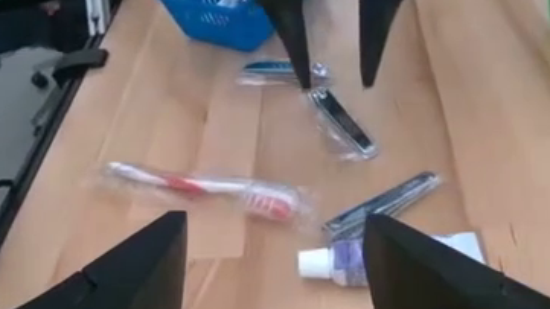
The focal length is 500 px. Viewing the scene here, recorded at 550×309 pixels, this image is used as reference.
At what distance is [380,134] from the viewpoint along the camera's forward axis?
14.27 inches

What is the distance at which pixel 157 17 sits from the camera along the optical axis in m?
0.552

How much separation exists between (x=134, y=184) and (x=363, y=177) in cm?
17.3

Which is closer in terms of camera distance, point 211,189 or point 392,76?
point 211,189

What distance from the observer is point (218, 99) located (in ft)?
1.403

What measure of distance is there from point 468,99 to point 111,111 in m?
0.302

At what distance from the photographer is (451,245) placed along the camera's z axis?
11.41 inches

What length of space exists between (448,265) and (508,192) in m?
0.257

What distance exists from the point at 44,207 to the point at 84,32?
300 mm

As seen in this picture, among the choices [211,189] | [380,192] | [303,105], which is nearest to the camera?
[380,192]

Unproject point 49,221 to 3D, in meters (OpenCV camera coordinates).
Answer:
(-0.175, 0.052, 0.371)

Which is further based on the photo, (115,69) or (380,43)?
(115,69)

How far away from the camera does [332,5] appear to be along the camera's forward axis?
19.31 inches

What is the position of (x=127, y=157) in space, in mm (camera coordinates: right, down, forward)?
(-123, 2, 402)

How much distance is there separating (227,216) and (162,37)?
0.260 meters

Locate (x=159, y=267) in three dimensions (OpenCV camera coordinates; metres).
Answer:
(-0.019, 0.018, 0.080)

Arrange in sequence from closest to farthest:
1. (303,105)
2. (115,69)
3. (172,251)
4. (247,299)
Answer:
1. (172,251)
2. (247,299)
3. (303,105)
4. (115,69)

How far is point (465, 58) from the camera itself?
15.66 inches

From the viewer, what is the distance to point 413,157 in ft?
1.122

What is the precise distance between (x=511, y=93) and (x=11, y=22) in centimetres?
66.0

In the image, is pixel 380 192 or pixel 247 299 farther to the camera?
pixel 380 192

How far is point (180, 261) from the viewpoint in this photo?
0.317ft

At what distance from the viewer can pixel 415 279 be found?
0.272 feet
